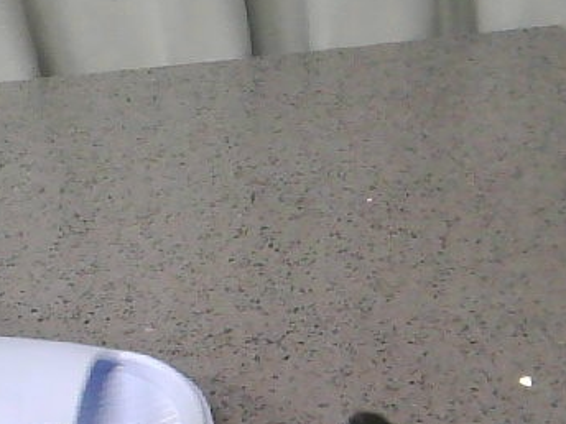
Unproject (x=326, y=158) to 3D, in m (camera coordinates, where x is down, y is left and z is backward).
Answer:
(-0.032, -0.026, -0.494)

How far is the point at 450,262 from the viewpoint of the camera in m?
0.407

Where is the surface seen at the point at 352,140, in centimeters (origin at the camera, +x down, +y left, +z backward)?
(-4.4, -4.3, -50.7)

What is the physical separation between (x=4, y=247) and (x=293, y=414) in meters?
0.207

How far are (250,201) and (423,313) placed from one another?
130 mm

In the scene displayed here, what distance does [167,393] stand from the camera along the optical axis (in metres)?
0.317

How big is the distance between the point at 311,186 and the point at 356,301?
0.335 feet

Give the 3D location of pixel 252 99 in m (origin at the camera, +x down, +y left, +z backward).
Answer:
(-0.078, 0.021, -0.562)

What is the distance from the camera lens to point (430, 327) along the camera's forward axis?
370mm

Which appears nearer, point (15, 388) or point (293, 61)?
point (15, 388)

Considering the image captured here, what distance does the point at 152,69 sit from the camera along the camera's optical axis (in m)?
0.616

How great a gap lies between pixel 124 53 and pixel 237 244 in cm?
26.3

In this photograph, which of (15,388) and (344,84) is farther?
(344,84)

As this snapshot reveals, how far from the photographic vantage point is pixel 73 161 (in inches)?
20.25

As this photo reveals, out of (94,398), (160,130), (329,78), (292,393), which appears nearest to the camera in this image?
(94,398)

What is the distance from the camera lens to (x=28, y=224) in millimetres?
461

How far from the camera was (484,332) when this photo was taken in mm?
365

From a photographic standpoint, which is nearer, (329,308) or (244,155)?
(329,308)

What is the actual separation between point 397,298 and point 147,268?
13.0 cm

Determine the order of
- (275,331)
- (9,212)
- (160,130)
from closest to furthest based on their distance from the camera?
1. (275,331)
2. (9,212)
3. (160,130)

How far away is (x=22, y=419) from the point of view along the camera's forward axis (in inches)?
11.09

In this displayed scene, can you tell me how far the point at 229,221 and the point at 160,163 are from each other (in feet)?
0.264

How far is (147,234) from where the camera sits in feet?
1.460
